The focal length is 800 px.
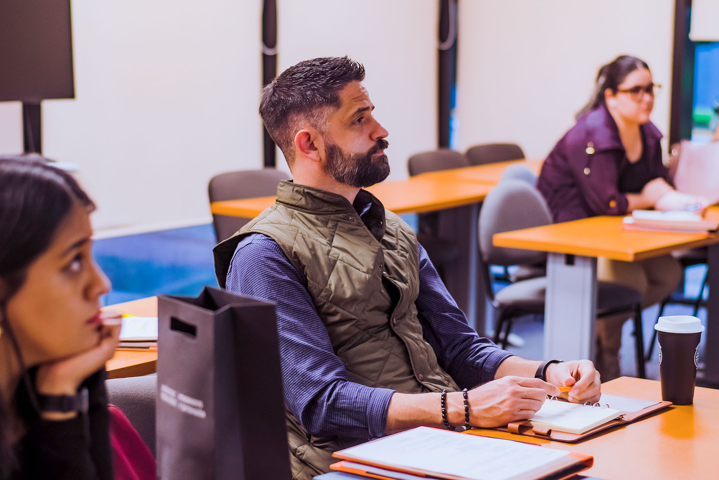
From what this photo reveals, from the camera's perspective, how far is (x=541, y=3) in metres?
6.64

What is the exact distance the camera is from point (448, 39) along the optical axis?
24.0ft

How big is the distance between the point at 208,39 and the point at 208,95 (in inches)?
15.1

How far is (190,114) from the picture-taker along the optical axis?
5539 millimetres

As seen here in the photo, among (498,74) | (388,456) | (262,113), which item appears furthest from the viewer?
(498,74)

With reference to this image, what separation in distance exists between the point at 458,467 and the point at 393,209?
8.07 ft

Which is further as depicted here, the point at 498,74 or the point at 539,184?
the point at 498,74

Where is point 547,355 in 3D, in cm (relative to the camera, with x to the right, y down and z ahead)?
(73, 45, 314)

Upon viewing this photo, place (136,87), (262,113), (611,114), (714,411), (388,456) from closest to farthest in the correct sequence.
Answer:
1. (388,456)
2. (714,411)
3. (262,113)
4. (611,114)
5. (136,87)

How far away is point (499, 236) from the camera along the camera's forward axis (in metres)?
3.14

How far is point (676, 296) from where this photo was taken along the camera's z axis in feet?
17.8

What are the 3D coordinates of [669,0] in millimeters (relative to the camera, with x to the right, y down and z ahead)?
(2251, -1740, 5836)

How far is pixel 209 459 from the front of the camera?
1051 mm

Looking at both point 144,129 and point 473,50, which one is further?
point 473,50

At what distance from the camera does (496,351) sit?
1807 mm

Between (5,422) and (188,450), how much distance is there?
28 centimetres

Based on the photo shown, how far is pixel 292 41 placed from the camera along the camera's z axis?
20.0 feet

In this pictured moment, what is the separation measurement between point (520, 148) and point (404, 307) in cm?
449

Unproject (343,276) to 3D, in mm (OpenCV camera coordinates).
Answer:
(-33, 74, 1616)

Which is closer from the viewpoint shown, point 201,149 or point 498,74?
point 201,149

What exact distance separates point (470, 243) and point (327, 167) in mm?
2672

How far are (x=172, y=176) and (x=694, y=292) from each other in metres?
3.69

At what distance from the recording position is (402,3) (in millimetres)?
7043
